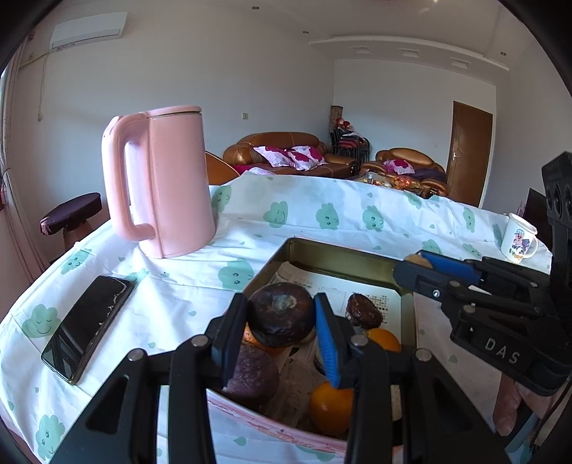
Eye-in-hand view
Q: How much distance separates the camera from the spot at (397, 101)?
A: approx. 3.157 m
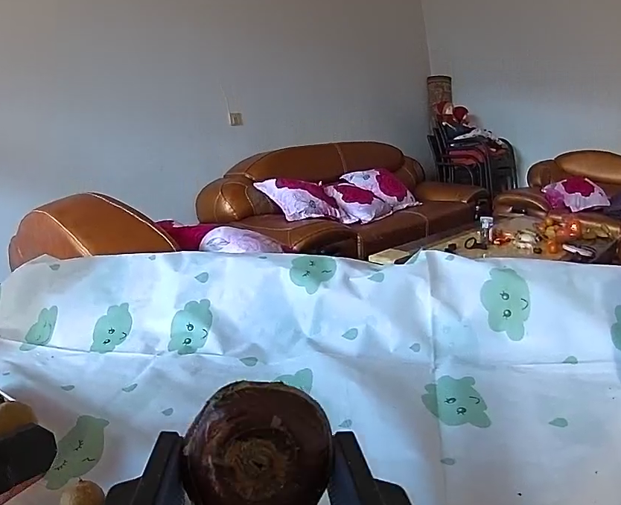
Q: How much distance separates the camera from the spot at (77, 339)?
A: approx. 0.424 m
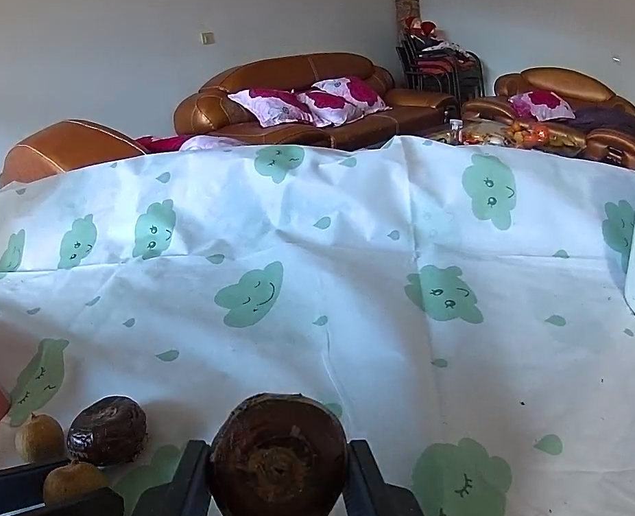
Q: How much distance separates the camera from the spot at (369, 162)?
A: approx. 0.331 m
